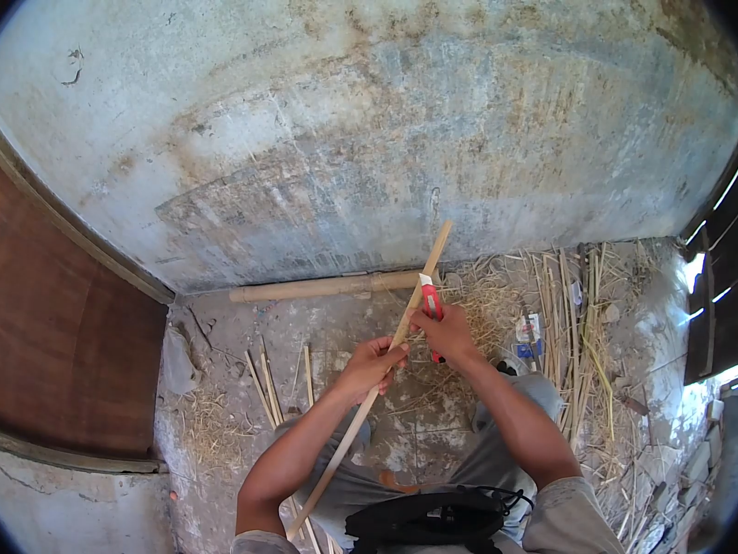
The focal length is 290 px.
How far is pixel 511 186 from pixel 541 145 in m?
0.156

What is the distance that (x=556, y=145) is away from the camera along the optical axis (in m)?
0.558

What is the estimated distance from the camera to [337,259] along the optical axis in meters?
1.011

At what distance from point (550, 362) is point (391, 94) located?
2.979 feet

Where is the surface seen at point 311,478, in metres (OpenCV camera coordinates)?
(-0.095, 0.339, 0.384)

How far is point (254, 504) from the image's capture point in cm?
29.2

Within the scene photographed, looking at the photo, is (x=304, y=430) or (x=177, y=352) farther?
(x=177, y=352)

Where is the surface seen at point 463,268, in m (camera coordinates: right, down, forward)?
(0.347, -0.029, 1.007)

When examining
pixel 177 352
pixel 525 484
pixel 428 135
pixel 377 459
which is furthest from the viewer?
pixel 177 352

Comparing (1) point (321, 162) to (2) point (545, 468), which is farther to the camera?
(1) point (321, 162)

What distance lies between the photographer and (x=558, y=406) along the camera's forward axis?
0.378 meters

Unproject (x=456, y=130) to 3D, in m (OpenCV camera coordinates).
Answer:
(0.200, -0.330, 0.562)

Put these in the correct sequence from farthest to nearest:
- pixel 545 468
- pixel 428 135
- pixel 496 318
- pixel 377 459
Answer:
pixel 496 318 → pixel 377 459 → pixel 428 135 → pixel 545 468

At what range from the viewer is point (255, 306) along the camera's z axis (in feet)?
3.612

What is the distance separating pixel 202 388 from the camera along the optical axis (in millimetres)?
964

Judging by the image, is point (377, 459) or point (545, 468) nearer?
point (545, 468)

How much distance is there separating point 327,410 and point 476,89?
64.9cm

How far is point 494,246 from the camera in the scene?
0.962 m

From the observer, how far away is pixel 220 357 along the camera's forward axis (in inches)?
40.49

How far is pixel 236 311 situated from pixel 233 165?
0.682 m

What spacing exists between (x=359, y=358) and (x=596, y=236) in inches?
43.37

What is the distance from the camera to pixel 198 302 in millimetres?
1173

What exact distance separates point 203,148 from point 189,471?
3.952 feet
